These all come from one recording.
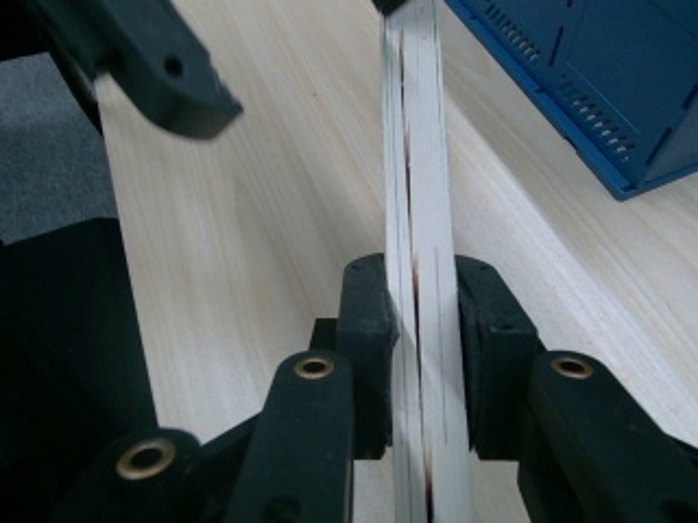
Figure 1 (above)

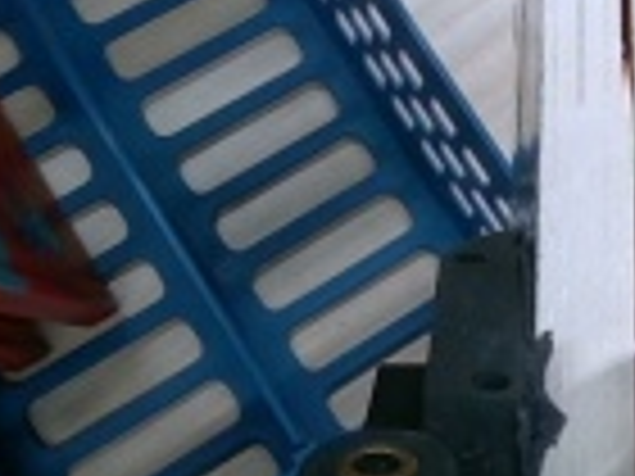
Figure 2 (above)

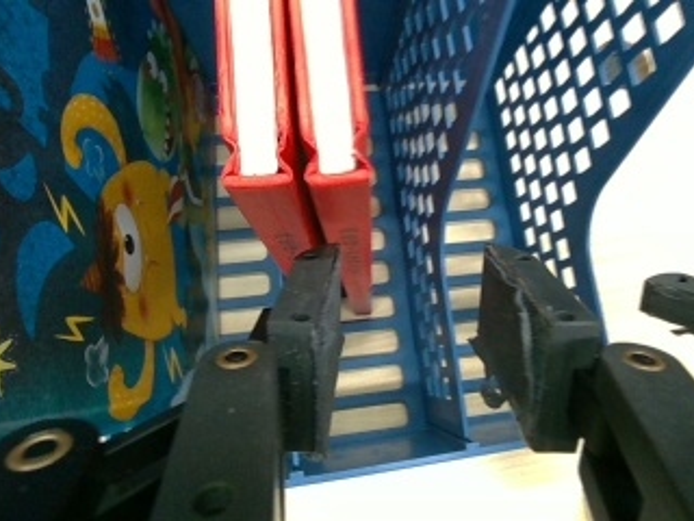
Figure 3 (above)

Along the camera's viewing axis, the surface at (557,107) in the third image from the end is 26.7 centimetres out.
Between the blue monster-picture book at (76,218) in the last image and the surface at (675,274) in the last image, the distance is 21.5 centimetres.
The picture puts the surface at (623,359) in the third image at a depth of 6.7 centimetres.
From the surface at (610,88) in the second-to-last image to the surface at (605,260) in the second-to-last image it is 1.9 centimetres.
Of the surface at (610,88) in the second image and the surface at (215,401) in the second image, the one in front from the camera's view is the surface at (610,88) in the second image.
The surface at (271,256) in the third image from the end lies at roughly 24.3 centimetres from the camera.
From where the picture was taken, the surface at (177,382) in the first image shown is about 21.5 centimetres away.
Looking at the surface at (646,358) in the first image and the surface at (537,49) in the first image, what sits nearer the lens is the surface at (646,358) in the first image.
